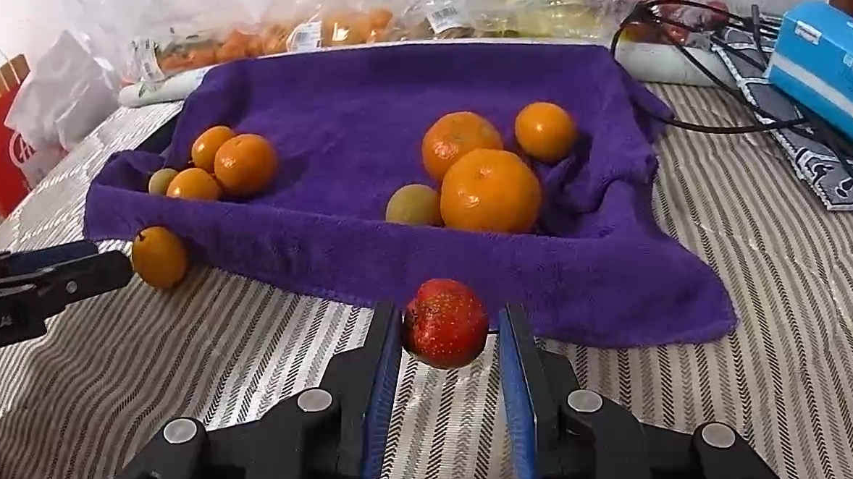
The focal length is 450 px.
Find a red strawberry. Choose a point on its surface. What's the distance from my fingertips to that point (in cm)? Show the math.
Where the fingertips would meet: pixel (453, 325), depth: about 12.9 cm
Red strawberry: pixel (444, 323), depth: about 10.9 cm
Forward = object depth - fingertip depth = 10.9 - 12.9 = -2.0 cm
Right of the fingertips: about -0.2 cm
Down from the fingertips: about -0.6 cm
Straight-line distance = sqrt(forward^2 + right^2 + down^2) = sqrt((-2.0)^2 + (-0.2)^2 + (-0.6)^2) = 2.1 cm
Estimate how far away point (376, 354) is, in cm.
9.0
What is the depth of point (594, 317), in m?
0.153
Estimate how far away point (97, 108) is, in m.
0.522
